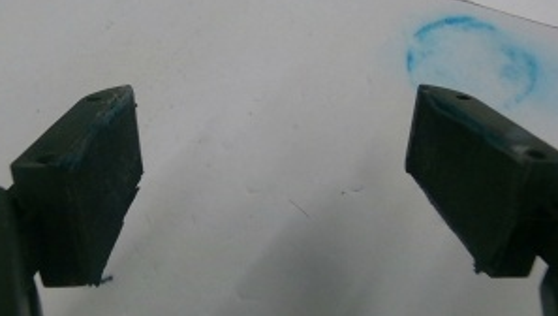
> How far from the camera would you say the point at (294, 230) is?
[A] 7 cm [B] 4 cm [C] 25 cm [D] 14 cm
D
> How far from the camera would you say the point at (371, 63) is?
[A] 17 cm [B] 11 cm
A
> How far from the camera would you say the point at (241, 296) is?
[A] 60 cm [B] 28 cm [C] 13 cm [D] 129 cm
C
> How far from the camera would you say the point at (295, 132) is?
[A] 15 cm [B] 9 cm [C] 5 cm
A
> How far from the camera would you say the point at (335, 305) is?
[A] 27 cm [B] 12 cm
B
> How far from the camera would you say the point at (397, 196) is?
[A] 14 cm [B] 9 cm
A
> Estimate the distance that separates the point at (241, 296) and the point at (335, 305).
3 cm
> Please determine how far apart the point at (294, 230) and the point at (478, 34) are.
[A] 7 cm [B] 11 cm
B
